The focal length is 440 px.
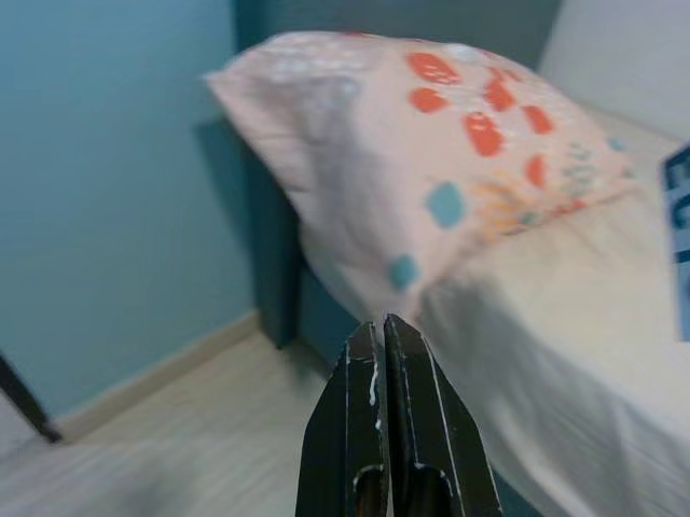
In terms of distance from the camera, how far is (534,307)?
524 mm

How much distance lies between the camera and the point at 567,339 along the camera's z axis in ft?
1.615

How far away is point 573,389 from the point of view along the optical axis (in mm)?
470

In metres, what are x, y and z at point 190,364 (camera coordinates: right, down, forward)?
(-0.331, 0.224, 0.920)

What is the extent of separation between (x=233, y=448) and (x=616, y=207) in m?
0.818

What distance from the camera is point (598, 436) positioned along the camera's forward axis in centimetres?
46.0

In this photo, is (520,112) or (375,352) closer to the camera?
(375,352)

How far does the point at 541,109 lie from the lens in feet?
2.211

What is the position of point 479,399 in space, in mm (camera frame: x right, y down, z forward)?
(163, 174, 540)

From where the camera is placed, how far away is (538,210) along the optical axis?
0.615 metres

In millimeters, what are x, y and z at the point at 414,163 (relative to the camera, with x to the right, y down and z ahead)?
(76, -109, 497)

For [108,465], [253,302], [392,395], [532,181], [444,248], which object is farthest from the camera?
[253,302]

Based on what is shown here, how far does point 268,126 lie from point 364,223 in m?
0.183

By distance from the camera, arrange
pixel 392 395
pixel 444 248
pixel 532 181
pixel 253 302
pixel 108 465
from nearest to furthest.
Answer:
pixel 392 395 → pixel 444 248 → pixel 532 181 → pixel 108 465 → pixel 253 302

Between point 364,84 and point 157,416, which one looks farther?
point 157,416

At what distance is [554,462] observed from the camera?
49.7 cm

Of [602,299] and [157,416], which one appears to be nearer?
[602,299]

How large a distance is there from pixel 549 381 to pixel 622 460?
100 millimetres

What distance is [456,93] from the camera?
574 millimetres

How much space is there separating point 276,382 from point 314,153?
556 mm

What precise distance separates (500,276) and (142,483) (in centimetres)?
71.3

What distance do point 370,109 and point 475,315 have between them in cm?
27.6

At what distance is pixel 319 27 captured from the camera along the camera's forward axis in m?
0.584
